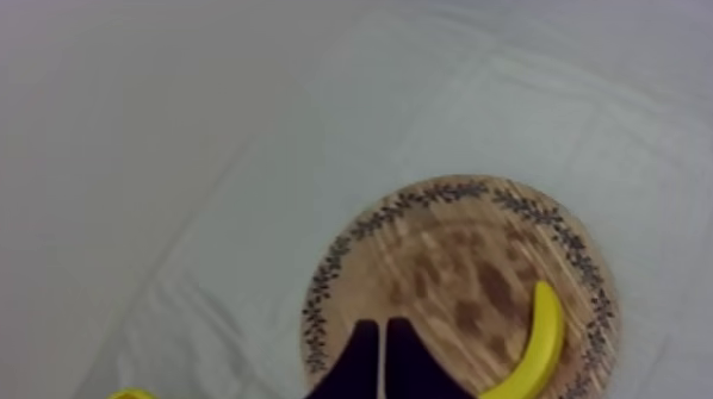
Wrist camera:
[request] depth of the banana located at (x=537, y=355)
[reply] Its depth is about 36.2 cm.
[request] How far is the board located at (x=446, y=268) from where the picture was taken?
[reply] I'd say 45.8 cm.
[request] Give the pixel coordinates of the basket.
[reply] I can't see the basket here.
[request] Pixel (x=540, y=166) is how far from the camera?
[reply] Somewhere near 47.0 cm.
